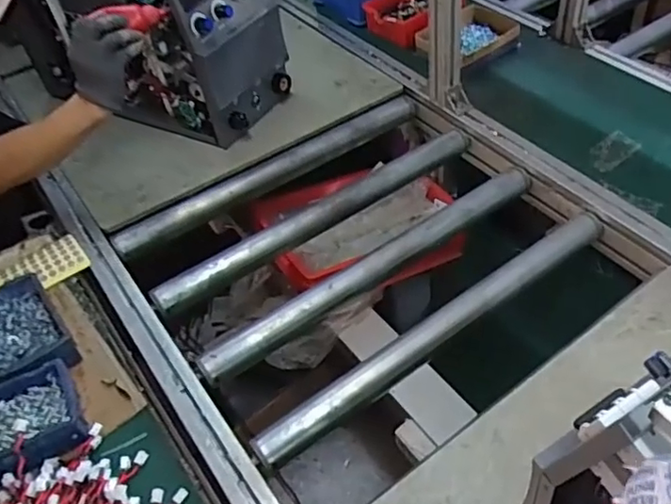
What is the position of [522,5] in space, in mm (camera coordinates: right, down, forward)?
(474, -620, 1481)

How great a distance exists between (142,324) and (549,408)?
55.3cm

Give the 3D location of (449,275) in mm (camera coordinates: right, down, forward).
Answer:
(309, 64, 1580)

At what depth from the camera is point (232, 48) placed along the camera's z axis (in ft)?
3.47

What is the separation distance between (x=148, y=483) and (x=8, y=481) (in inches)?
5.69

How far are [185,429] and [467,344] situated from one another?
82.0 cm

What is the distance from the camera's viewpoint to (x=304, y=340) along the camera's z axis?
1.12 m

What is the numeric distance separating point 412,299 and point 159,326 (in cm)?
83.5

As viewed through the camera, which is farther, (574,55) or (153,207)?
(574,55)

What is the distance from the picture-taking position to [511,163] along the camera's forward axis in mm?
1014

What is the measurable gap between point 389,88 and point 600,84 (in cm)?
41.2

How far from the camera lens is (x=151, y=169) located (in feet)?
3.59

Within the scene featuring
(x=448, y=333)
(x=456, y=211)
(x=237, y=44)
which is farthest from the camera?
(x=237, y=44)

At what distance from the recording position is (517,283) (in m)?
0.84

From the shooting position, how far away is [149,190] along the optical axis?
42.13 inches

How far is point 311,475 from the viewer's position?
1.33 m

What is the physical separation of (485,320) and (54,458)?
0.97 metres

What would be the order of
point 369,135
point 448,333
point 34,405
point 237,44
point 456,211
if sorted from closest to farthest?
point 34,405
point 448,333
point 456,211
point 237,44
point 369,135

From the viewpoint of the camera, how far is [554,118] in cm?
105.7

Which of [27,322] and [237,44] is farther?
[237,44]

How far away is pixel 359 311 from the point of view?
43.61 inches

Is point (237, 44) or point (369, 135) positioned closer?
point (237, 44)

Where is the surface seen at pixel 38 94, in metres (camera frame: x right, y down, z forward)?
(-0.674, -0.359, 1.475)
